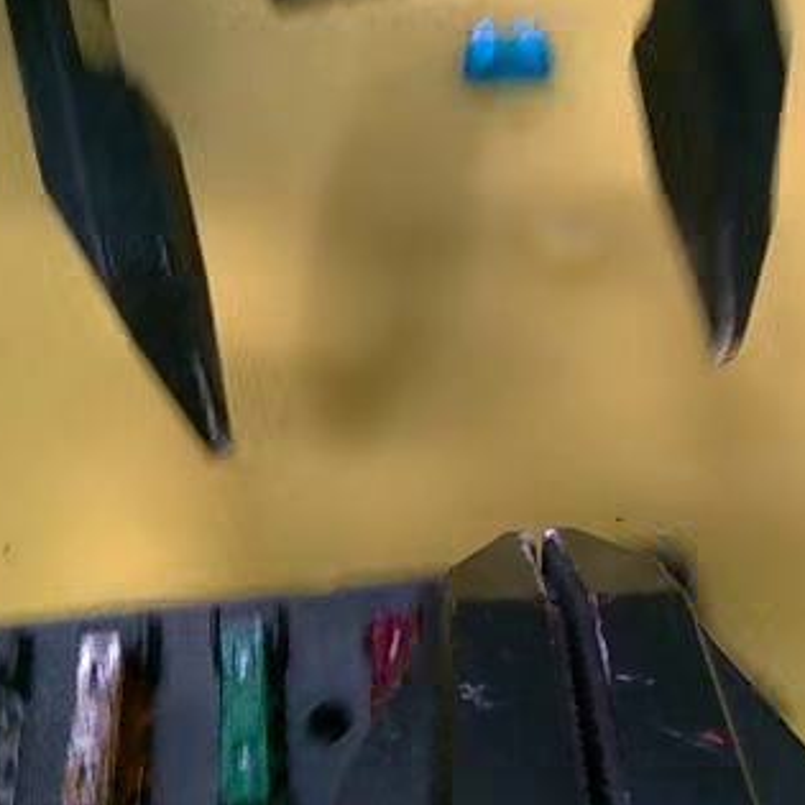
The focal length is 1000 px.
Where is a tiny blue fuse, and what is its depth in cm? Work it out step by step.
Location: (504, 54)
Edge pixels: (463, 53), (550, 53)
Size in the image = 550 - 463 = 87 px
Physical size ~ 1.8 cm
Distance = focal length * physical size / size in the image = 1000 * 1.8 / 87 = 20.7 cm
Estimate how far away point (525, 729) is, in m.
0.064
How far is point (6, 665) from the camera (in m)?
0.120
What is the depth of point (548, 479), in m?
0.160
